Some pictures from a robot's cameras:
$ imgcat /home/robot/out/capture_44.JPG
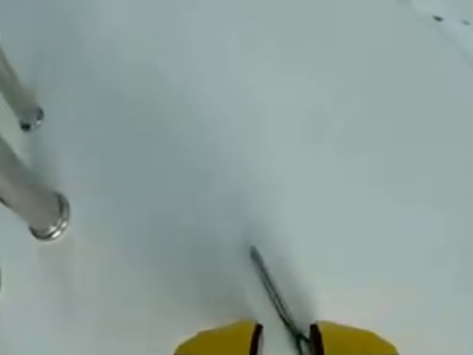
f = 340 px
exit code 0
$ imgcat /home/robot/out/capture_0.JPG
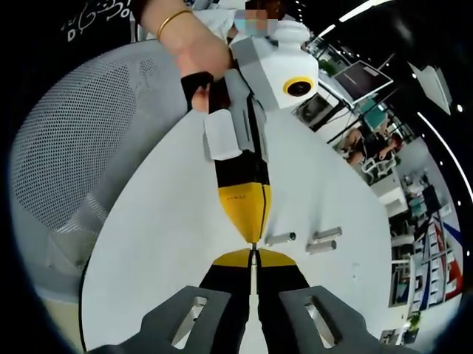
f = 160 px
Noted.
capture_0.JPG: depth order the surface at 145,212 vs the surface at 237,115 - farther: surface at 145,212
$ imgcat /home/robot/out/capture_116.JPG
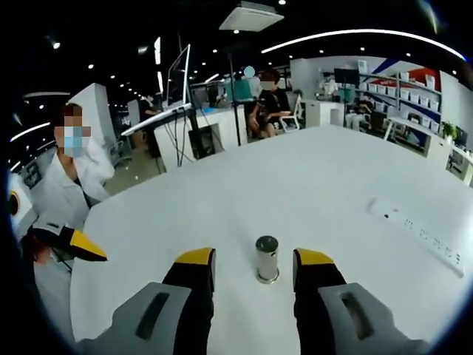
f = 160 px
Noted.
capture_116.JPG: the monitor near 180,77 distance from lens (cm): 47.0
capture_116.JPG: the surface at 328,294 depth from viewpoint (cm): 4.8
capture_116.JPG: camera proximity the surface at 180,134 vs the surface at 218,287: surface at 218,287
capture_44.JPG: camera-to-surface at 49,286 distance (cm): 13.5
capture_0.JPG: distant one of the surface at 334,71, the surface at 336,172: surface at 334,71
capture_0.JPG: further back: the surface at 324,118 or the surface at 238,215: surface at 324,118
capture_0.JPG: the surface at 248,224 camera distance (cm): 10.5
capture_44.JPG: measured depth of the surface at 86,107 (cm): 18.9
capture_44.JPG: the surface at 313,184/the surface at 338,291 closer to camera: surface at 338,291
